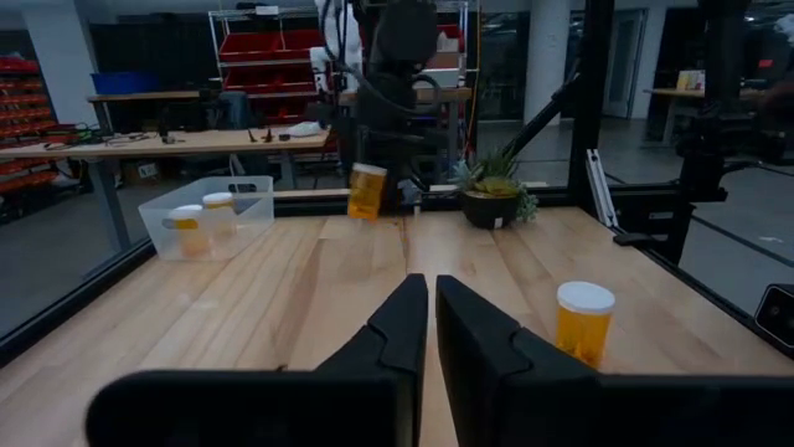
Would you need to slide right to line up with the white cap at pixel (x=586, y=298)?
Yes.
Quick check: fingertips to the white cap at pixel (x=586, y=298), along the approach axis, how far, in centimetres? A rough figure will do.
20 centimetres.
